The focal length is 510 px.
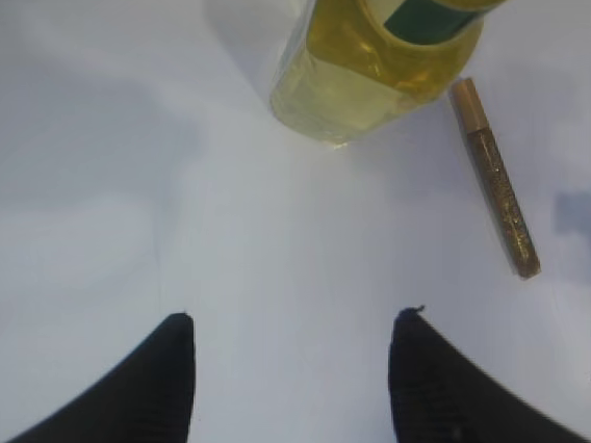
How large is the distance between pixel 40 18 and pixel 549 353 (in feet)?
1.190

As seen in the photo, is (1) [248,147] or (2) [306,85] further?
(1) [248,147]

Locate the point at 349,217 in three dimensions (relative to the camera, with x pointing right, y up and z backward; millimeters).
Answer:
(32, 2, -309)

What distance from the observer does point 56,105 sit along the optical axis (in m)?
0.275

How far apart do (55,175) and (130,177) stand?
3.9cm

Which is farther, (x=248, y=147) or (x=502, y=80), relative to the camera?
(x=502, y=80)

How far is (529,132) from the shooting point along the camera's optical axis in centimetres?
33.2

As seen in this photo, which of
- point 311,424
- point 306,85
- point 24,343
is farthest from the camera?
point 311,424

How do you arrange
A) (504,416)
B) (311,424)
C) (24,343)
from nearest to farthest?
(504,416) → (24,343) → (311,424)

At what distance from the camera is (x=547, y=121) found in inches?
13.17

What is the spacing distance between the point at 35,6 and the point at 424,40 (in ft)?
0.719

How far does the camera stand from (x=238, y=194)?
29.5cm

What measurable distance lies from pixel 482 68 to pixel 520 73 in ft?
0.087

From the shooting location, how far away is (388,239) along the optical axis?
314 millimetres

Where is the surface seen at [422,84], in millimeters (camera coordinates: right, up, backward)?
(45, 48, -182)

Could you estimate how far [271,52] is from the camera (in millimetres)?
298

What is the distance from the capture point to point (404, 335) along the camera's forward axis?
0.108m

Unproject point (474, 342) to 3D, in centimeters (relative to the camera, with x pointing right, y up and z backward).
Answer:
(11.2, -7.6, -32.5)

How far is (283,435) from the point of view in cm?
30.1

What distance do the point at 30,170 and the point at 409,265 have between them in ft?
0.732

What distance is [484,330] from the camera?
32.7 centimetres

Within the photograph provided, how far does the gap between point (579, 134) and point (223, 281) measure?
0.247 meters

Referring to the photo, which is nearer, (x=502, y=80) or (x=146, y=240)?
(x=146, y=240)
